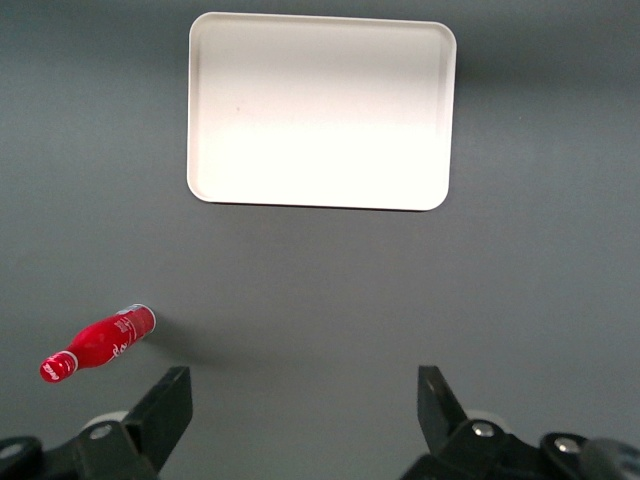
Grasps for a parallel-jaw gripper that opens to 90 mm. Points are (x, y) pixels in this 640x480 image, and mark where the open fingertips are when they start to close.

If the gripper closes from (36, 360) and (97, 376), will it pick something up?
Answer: Yes

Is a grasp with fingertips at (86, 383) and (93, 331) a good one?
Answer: No

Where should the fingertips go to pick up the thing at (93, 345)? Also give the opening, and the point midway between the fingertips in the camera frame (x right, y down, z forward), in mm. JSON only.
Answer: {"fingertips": [[62, 338], [88, 374]], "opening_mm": 50, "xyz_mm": [-280, 130, 429]}

